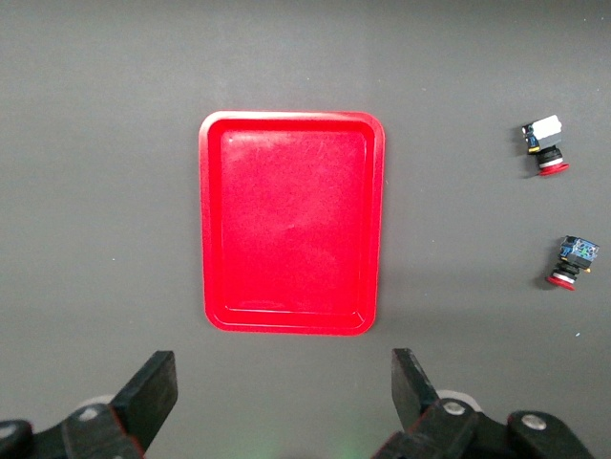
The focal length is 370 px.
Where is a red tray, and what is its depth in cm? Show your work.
Pixel: (291, 181)
Opposite edges: (290, 331), (292, 112)
Size in the image = √((292 − 290)² + (331 − 112)²) = 219 px
Actual size ≈ 33.2 cm
Distance = focal length × actual size / size in the image = 370 × 33.2 / 219 = 56.1 cm
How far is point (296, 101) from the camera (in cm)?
54.2
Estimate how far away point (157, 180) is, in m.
0.572
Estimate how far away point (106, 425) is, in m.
0.100
